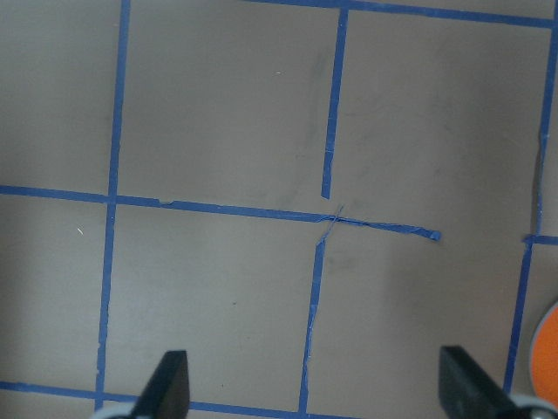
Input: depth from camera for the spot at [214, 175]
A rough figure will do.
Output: In this image, the depth of the spot at [214, 175] is roughly 46 cm.
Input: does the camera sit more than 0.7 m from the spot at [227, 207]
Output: No.
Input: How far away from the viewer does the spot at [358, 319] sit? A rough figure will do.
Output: From the viewpoint of this photo, the spot at [358, 319] is 47 cm away.
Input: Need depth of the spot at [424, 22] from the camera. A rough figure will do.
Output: The depth of the spot at [424, 22] is 44 cm.
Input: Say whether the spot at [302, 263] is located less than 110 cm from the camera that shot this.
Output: Yes.
